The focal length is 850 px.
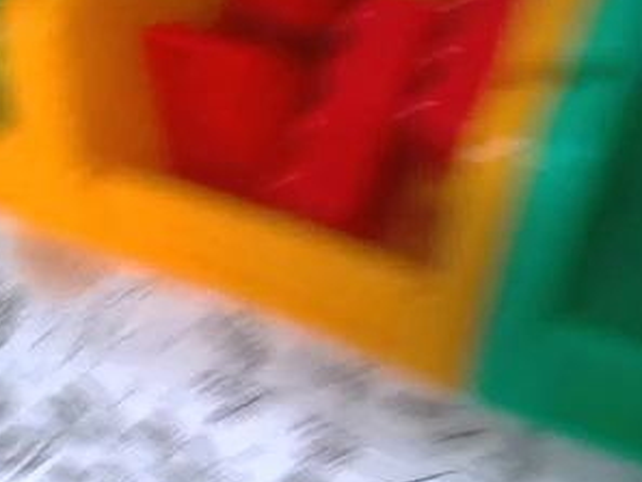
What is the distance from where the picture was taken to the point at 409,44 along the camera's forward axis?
221mm

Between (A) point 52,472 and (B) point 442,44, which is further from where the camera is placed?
(A) point 52,472

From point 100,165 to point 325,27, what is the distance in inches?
2.93

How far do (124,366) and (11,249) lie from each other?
6.2cm

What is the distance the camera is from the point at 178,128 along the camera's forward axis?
0.233 metres

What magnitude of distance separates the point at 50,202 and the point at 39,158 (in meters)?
0.013

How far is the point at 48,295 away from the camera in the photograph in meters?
0.267

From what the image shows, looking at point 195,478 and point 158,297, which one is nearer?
point 195,478

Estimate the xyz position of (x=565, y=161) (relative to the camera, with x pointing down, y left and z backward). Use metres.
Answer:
(-0.014, -0.042, -0.154)

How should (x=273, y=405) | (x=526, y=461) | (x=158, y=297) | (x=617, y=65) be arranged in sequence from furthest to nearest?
(x=158, y=297)
(x=273, y=405)
(x=526, y=461)
(x=617, y=65)

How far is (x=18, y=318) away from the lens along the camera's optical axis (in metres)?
0.267

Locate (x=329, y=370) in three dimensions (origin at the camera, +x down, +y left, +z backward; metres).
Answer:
(0.036, -0.002, -0.234)

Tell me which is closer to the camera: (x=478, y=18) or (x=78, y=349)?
(x=478, y=18)

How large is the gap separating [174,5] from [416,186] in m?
0.083

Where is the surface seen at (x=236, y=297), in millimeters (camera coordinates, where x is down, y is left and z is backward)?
(14, 21, -212)

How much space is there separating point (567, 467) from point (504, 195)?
0.085 metres

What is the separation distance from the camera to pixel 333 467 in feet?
0.737

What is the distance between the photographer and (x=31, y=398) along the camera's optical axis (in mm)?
256

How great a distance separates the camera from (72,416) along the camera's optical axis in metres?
0.250

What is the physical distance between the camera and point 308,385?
0.234m

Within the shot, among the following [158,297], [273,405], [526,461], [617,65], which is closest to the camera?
[617,65]

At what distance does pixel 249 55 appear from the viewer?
0.220 metres
